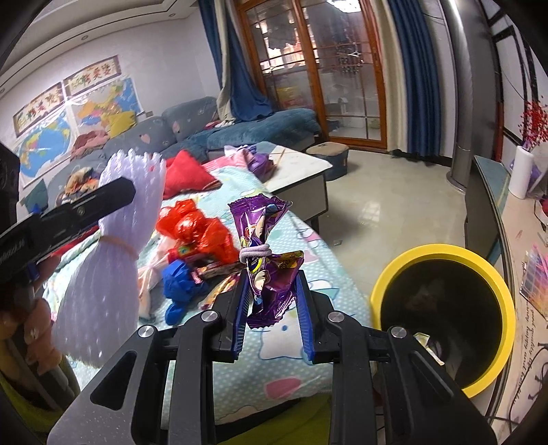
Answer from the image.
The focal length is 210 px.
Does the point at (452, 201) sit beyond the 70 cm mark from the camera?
yep

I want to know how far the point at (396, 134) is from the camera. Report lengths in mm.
1571 mm

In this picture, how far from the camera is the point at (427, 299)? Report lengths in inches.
12.4 in

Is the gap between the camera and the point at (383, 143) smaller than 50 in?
nope

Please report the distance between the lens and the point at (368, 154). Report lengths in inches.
74.2 in

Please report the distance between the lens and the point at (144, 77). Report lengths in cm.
204.6 cm

